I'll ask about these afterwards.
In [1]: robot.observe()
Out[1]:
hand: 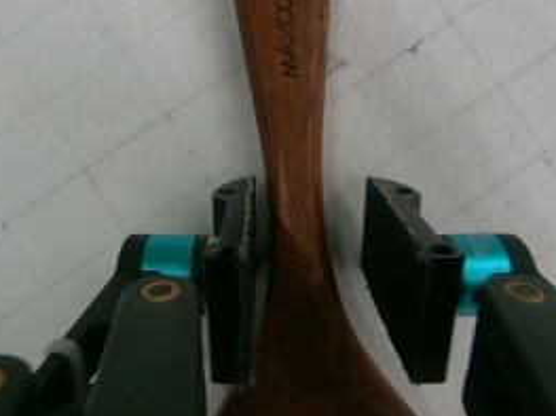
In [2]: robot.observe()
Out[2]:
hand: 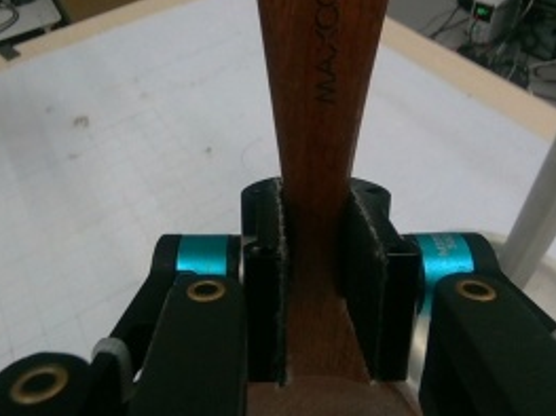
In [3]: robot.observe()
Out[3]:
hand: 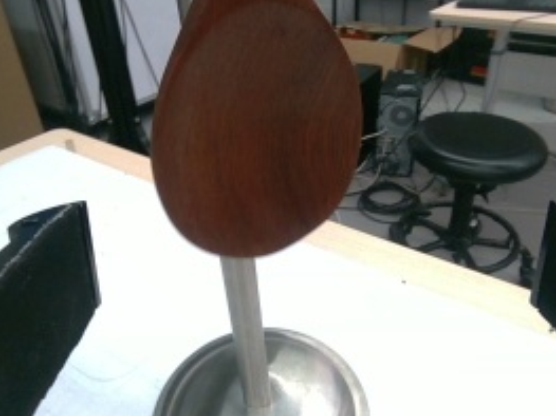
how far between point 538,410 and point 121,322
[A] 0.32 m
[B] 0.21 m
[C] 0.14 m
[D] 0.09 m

A

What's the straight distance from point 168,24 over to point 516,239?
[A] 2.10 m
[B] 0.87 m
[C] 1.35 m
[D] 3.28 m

A

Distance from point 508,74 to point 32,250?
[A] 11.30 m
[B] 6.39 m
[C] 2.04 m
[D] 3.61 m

C

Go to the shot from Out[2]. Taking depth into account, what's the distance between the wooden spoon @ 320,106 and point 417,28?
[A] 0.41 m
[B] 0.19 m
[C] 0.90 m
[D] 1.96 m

D

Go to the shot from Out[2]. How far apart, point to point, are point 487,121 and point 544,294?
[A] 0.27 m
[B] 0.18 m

B

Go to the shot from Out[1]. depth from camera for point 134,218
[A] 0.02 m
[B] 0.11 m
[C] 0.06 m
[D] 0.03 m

B

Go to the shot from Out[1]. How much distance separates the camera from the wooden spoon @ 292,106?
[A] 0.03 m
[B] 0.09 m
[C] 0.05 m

B

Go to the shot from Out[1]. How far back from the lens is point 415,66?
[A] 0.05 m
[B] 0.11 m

B

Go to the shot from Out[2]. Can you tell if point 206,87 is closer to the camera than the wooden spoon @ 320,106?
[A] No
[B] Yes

A

